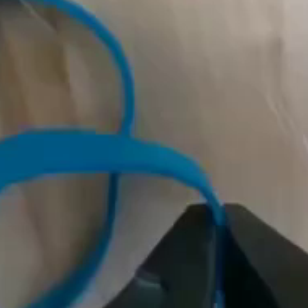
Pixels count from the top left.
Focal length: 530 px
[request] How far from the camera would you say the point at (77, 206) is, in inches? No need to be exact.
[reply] Approximately 5 in.
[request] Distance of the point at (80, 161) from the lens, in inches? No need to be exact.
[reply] Approximately 4 in.
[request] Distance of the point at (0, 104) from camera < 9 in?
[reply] Yes.
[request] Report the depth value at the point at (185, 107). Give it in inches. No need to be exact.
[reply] Approximately 5 in.
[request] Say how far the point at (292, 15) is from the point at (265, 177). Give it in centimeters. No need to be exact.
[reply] Approximately 4 cm.
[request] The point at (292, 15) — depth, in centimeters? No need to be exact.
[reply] Approximately 11 cm.
